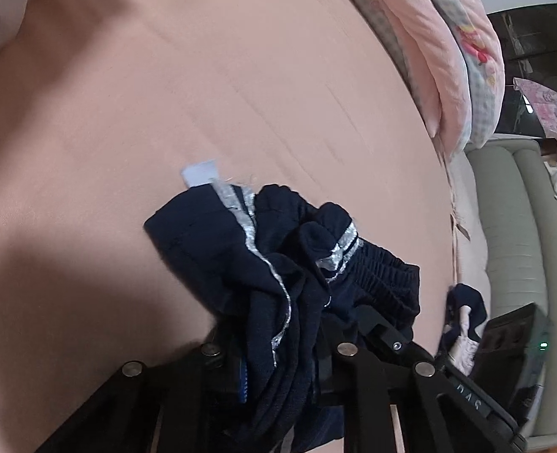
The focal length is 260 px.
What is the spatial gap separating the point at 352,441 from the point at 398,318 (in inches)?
4.71

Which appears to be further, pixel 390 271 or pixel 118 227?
pixel 390 271

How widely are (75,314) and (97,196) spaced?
38 mm

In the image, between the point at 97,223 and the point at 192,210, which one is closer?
the point at 97,223

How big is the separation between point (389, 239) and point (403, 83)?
46.4 cm

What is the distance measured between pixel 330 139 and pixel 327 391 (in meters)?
0.16

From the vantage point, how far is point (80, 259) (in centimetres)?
6.2

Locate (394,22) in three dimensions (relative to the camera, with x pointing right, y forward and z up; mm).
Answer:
(270, 420, 475)

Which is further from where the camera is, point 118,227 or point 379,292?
point 379,292

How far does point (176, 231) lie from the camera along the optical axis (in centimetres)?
8.5

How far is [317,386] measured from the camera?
6.5 centimetres

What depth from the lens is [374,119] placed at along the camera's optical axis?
26.4 centimetres

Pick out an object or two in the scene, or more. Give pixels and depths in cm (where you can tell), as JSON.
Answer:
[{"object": "grey-green sofa", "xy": [519, 238]}, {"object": "rolled pink quilt", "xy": [448, 51], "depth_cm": 38.8}, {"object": "pink bed sheet", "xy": [194, 90], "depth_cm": 10.2}]

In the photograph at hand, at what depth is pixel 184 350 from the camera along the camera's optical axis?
0.08 metres

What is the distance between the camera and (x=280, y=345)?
0.289 ft

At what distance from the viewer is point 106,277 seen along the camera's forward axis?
68 millimetres

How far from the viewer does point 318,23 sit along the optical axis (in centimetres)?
22.4

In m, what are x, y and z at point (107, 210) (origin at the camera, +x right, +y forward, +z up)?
(-0.055, 0.071, 0.005)
